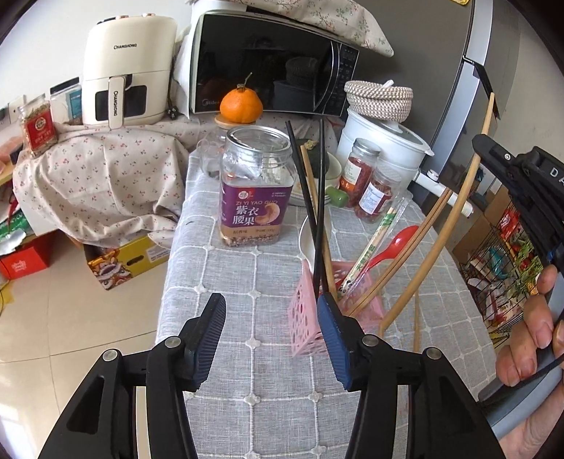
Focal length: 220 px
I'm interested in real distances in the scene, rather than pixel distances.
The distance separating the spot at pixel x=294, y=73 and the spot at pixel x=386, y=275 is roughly 53.0 centimetres.
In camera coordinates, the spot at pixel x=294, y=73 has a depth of 47.6 centimetres.
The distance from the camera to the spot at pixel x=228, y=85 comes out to 42.2 centimetres.
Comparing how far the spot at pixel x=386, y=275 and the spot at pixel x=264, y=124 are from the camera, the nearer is the spot at pixel x=386, y=275.
